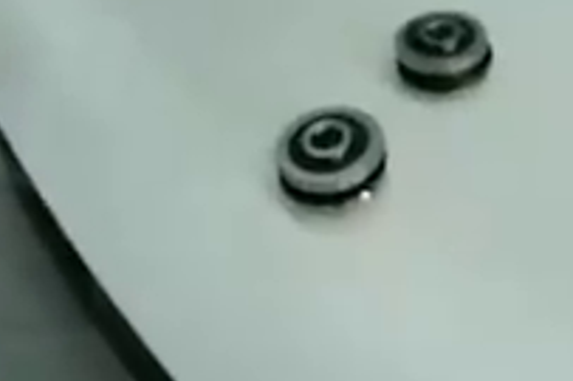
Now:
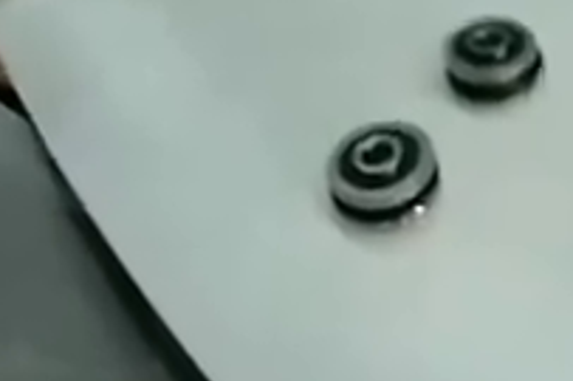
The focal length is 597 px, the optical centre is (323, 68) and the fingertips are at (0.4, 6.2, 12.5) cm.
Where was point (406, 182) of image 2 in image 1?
[353, 168]
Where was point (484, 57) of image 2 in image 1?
[434, 49]
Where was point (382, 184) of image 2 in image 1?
[330, 169]
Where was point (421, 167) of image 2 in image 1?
[370, 154]
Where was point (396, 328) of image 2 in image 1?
[342, 313]
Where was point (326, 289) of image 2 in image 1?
[272, 271]
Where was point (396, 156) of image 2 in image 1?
[345, 141]
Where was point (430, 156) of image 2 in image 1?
[379, 143]
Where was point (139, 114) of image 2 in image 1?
[87, 90]
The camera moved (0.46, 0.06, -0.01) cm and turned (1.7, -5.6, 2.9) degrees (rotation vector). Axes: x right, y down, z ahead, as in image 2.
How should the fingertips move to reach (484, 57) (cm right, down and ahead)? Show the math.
Match in image 1: (434, 49)
Lens distortion: too large to triangulate
Estimated depth ≈ 25.0 cm
Right of the camera ≈ 6.9 cm
Down from the camera ≈ -0.4 cm
From the fingertips = (right, down, depth) − fingertips = (6.9, -0.4, 25.0) − (0.4, 6.2, 12.5) = (6.5, -6.6, 12.5) cm
Between the fingers? no
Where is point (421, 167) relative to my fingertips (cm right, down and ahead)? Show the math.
Match in image 1: (370, 154)
Lens distortion: too large to triangulate
Estimated depth ≈ 21.3 cm
Right of the camera = (x − centre x) × depth / focal length = (421 − 323) × 21.3 / 597 = 3.5 cm
Down from the camera = (y − centre y) × depth / focal length = (167 − 68) × 21.3 / 597 = 3.5 cm
From the fingertips = (right, down, depth) − fingertips = (3.5, 3.5, 21.3) − (0.4, 6.2, 12.5) = (3.1, -2.7, 8.8) cm
Between the fingers? no
